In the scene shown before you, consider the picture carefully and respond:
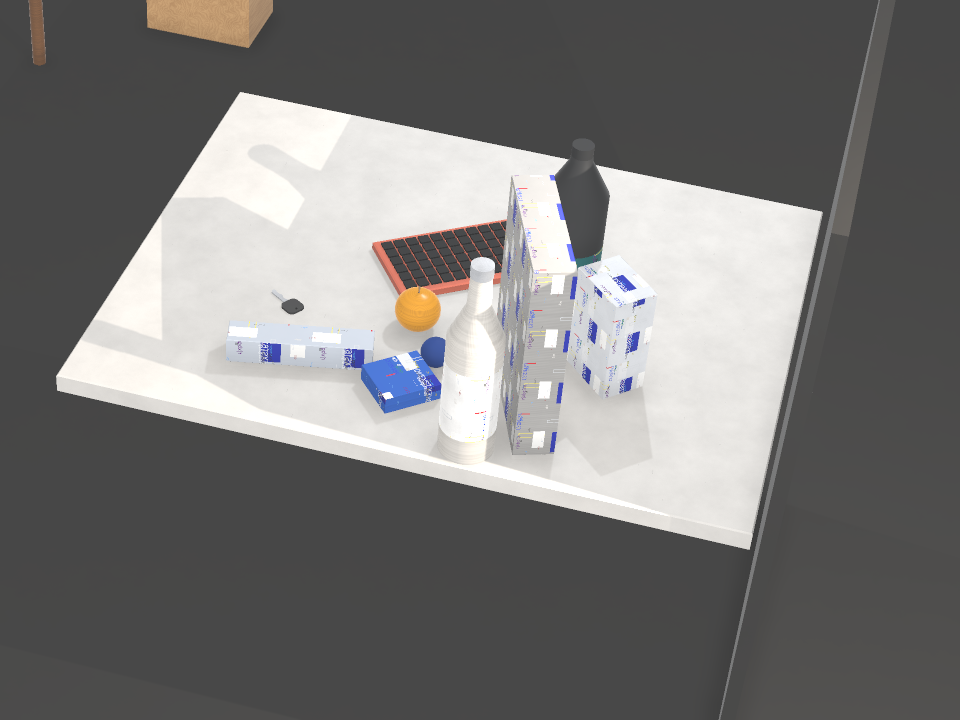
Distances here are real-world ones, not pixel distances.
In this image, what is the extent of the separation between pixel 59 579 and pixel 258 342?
0.76 metres

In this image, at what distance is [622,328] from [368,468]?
3.119 ft

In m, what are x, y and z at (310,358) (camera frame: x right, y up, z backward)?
(-0.231, 0.002, -2.845)

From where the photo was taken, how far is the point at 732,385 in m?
2.89

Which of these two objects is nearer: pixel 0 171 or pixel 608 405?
pixel 608 405

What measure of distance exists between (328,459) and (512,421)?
0.94 meters

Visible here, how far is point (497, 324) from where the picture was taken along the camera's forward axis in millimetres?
2615

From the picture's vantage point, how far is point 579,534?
353.1cm

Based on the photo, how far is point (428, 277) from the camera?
299.9 centimetres

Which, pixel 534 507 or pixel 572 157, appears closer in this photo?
pixel 572 157

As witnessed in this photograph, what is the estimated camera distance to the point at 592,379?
2856mm

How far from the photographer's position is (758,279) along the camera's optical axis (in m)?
3.08

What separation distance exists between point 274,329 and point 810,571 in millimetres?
1133

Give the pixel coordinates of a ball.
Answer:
(433, 352)

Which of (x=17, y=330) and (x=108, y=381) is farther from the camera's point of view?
(x=17, y=330)

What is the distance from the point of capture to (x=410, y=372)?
9.254 ft

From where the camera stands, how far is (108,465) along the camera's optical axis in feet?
11.72

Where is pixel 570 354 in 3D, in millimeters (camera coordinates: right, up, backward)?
(125, 8, -2892)
